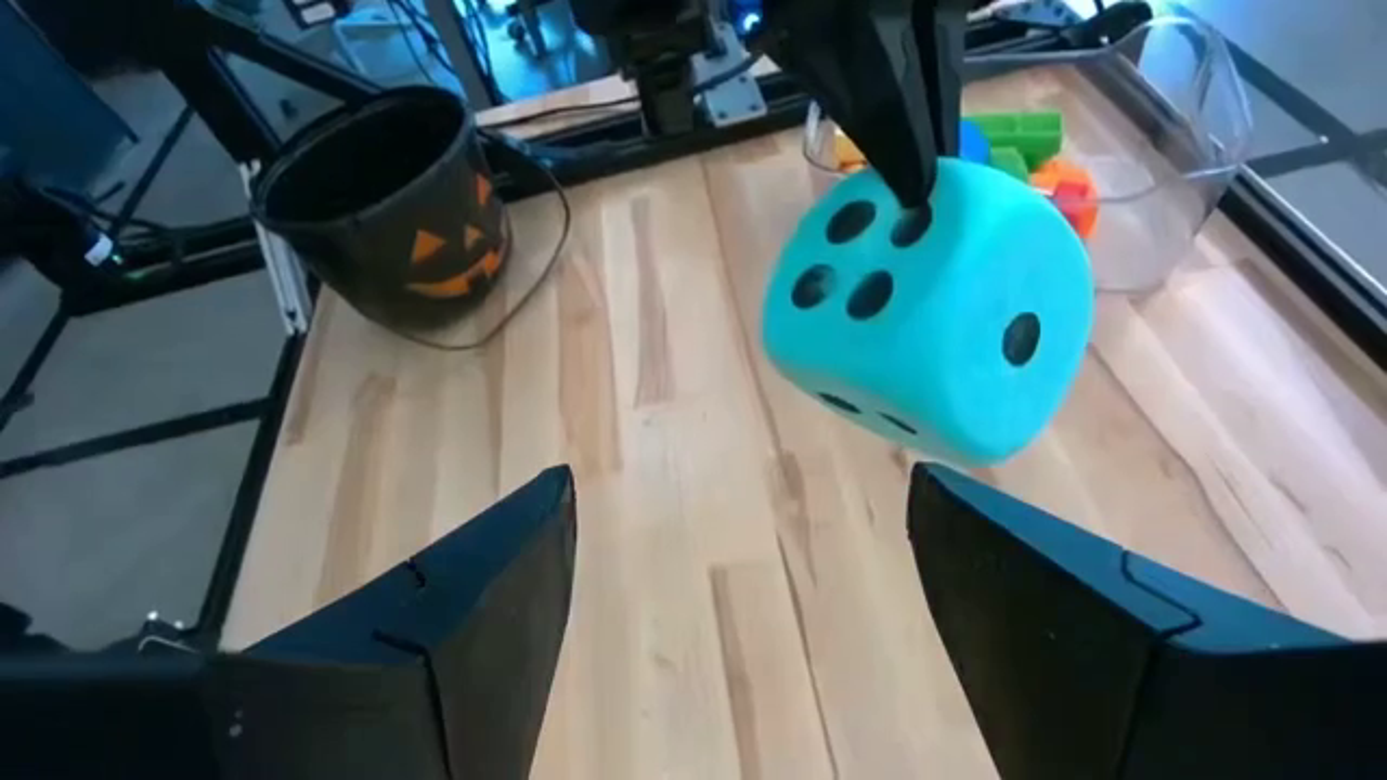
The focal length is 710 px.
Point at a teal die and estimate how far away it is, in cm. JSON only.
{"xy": [926, 321], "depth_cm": 20.8}
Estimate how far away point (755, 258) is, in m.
0.565
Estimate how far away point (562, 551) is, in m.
0.094
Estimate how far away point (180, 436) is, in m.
1.844
